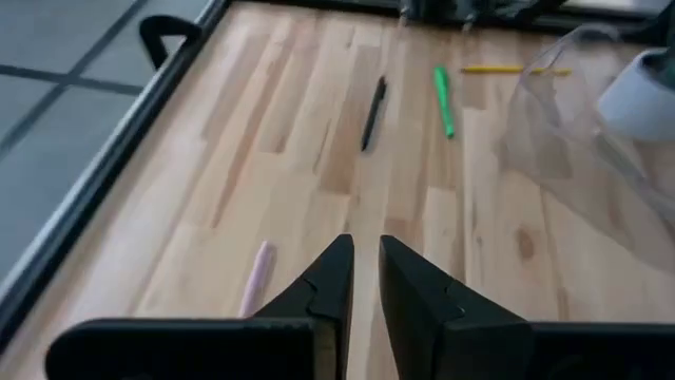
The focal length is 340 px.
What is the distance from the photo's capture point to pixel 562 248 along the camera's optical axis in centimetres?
36.7

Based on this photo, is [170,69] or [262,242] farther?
[170,69]

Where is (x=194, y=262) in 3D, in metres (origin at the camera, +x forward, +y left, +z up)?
(0.354, 0.151, -0.072)

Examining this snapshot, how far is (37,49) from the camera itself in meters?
1.997

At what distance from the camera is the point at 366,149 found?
438 mm

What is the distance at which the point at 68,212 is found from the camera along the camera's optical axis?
0.368 m

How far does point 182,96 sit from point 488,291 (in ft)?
1.532

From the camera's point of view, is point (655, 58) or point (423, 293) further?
point (655, 58)

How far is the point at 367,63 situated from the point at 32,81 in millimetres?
2205

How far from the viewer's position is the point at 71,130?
1661 millimetres

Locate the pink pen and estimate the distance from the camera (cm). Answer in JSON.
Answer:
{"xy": [255, 277], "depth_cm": 34.6}

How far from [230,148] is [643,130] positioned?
53.3 cm

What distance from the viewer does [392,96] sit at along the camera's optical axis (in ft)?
1.613

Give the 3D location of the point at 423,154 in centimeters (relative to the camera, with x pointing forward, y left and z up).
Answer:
(43.5, -10.6, 4.9)

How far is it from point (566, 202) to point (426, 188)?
165 millimetres

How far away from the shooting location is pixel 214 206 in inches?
15.37

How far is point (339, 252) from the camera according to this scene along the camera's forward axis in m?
0.090

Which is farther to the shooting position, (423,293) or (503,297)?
(503,297)
